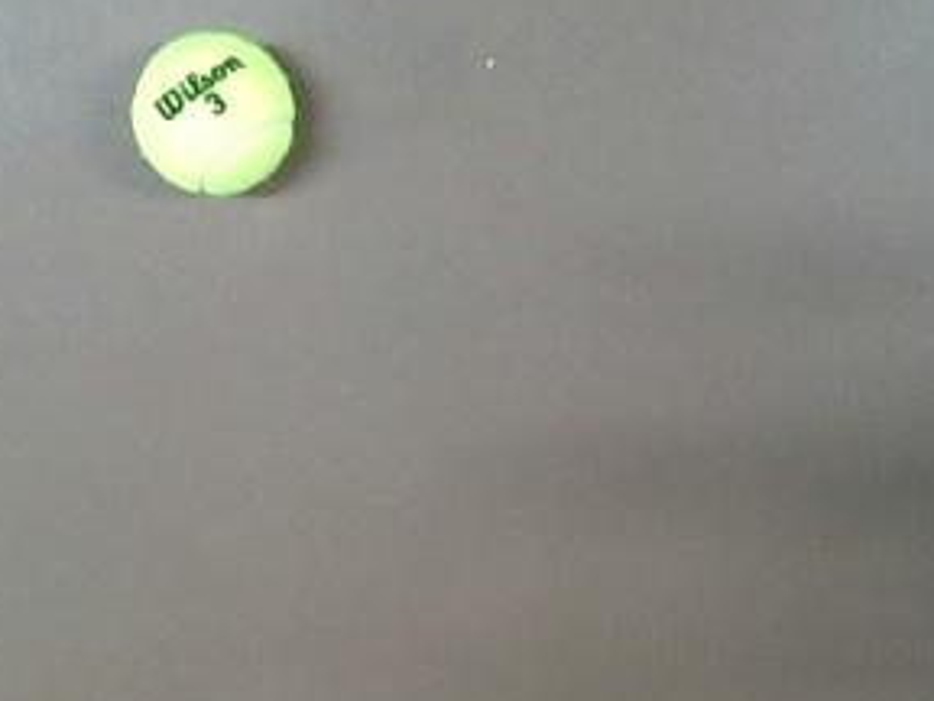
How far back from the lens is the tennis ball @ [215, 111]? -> 516 millimeters
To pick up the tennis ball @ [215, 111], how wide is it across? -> 68 millimeters
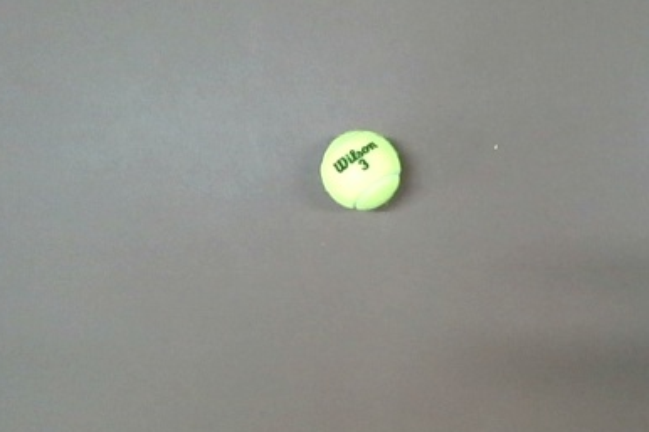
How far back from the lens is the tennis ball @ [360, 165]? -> 545 millimeters
